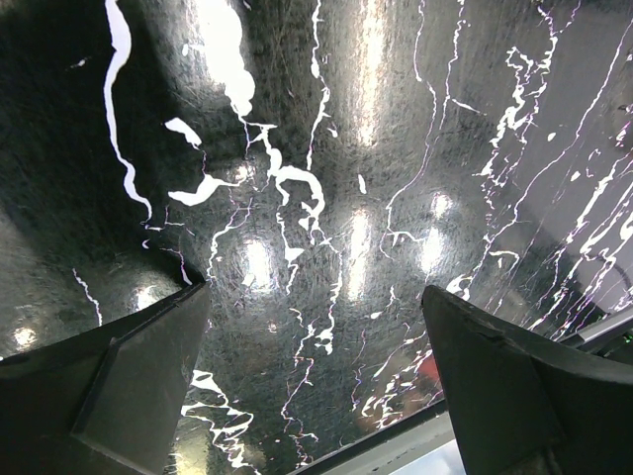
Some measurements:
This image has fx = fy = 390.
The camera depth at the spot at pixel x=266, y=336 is 188 millimeters.
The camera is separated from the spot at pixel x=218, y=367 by 188 millimeters.
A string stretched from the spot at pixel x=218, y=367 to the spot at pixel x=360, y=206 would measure 105 millimeters.
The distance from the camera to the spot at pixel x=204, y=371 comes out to 186 millimeters.
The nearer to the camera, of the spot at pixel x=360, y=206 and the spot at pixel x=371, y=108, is the spot at pixel x=371, y=108.
